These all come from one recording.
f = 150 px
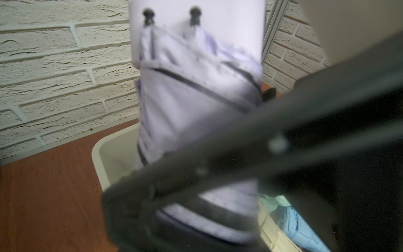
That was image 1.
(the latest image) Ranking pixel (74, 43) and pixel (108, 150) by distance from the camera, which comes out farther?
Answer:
pixel (74, 43)
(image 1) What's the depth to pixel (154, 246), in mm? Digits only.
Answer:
57
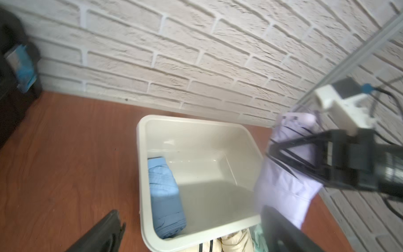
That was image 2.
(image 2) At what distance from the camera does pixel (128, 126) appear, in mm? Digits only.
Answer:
423
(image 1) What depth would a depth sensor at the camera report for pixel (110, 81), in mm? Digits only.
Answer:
426
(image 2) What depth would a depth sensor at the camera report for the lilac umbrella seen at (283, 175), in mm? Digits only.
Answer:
215
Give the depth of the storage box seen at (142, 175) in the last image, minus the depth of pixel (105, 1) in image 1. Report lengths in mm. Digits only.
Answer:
-104
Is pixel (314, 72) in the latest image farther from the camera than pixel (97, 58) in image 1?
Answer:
Yes
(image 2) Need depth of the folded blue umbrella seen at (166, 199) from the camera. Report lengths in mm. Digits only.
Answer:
308
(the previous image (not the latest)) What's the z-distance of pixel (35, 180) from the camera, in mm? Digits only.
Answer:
331
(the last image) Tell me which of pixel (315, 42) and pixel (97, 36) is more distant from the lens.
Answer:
pixel (315, 42)
